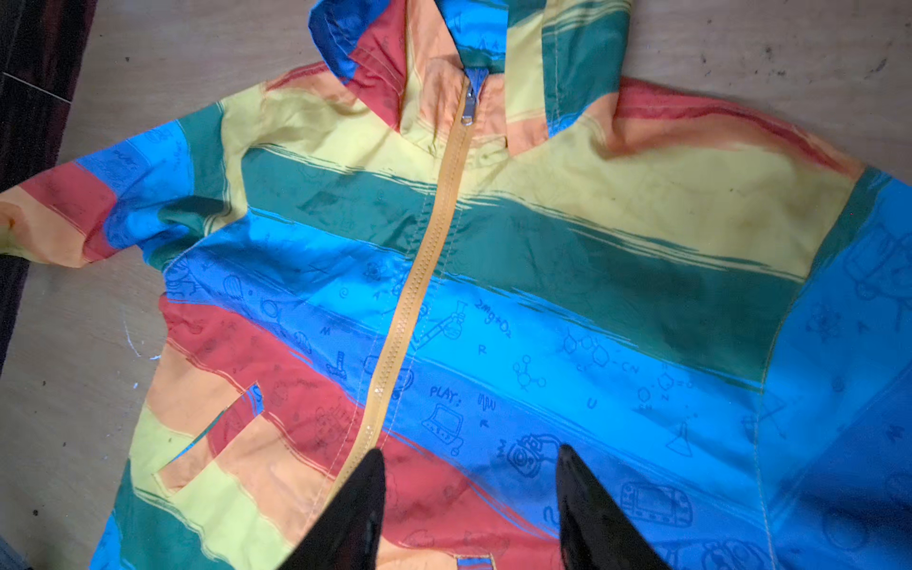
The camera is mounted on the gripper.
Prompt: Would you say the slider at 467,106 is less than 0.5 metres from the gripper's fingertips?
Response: Yes

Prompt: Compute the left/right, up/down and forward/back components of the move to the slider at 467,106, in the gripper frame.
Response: Right 0.004 metres, up 0.092 metres and forward 0.195 metres

